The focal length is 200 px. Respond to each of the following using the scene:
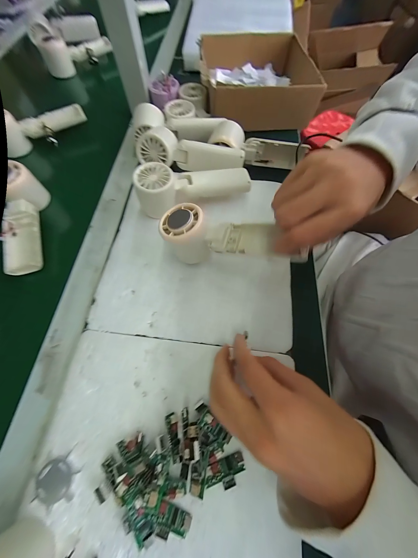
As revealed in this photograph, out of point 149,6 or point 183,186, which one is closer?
point 183,186

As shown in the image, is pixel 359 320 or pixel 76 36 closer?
pixel 359 320

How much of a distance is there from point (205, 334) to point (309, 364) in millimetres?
167

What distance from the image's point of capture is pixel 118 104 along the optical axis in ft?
1.46

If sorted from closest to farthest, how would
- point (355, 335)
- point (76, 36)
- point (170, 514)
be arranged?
point (170, 514)
point (355, 335)
point (76, 36)

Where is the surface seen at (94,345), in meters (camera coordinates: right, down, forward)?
(-0.133, 0.077, 0.235)

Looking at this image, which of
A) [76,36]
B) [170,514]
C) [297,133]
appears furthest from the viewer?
[76,36]

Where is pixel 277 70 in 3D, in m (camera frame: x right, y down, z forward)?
(0.160, -0.484, 0.472)

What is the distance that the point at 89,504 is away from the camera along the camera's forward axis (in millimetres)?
181

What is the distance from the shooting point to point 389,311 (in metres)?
0.24

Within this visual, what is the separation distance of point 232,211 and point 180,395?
0.27m

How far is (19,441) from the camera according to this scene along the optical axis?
20.8cm

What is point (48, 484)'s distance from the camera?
182 millimetres

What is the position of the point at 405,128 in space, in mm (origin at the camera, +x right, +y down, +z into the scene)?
(172, -132, 177)

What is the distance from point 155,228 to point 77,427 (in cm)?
24.8

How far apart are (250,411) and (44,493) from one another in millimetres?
202

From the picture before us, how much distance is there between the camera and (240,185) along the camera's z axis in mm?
304

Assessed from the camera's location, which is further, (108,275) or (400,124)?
(108,275)

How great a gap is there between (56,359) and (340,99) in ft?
5.54

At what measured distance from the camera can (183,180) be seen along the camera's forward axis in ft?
0.96

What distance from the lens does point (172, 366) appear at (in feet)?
0.74

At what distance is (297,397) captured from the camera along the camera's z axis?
14.4cm
